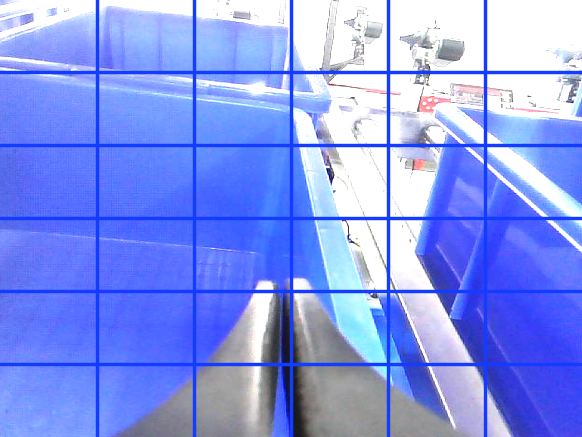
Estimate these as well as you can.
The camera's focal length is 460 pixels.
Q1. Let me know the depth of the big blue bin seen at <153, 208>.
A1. 44.8 centimeters

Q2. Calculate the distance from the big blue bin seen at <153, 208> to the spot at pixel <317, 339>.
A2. 38.8 centimeters

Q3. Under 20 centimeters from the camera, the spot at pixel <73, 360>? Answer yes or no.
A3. no

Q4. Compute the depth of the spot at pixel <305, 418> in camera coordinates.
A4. 6.6 centimeters

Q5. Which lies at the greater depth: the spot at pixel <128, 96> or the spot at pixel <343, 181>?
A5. the spot at pixel <343, 181>

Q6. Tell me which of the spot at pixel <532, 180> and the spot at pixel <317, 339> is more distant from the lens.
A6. the spot at pixel <532, 180>

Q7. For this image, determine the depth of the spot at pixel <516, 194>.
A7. 34.5 centimeters

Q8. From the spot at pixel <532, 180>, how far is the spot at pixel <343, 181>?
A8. 34.5 centimeters

